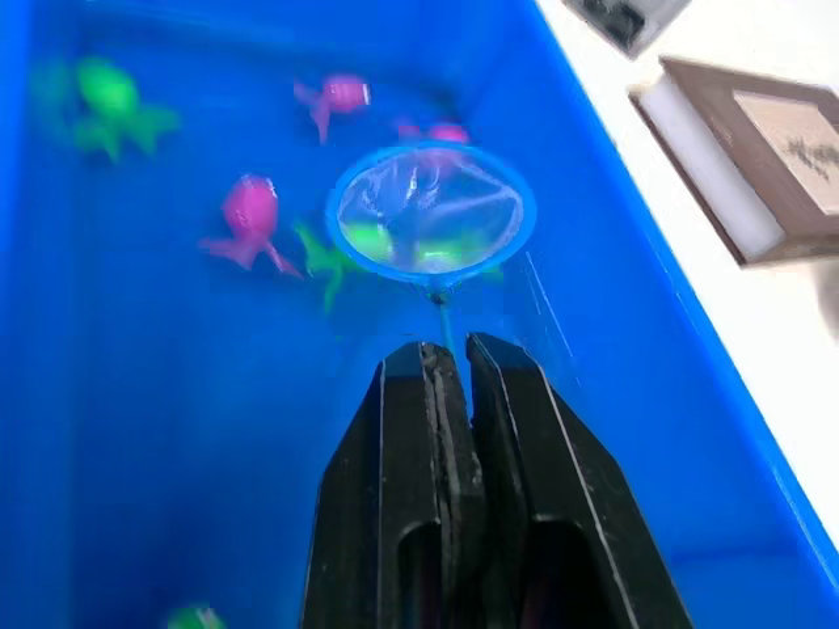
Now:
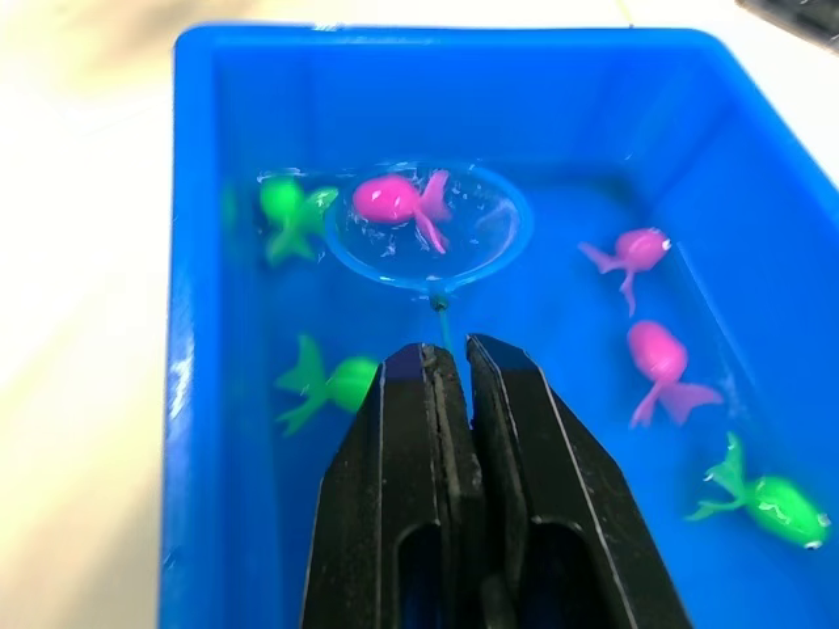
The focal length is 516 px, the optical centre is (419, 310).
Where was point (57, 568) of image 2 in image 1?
out of view
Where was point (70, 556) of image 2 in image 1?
out of view
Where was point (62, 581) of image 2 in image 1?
out of view
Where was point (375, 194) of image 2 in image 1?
moved
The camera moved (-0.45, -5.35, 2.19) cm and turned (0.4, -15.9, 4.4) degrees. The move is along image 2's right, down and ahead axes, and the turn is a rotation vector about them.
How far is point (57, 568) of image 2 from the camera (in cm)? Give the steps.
Match in image 1: out of view, so can't triangulate
Depth ≈ 13.4 cm
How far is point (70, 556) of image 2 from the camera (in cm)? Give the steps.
Match in image 1: out of view, so can't triangulate
Depth ≈ 13.6 cm
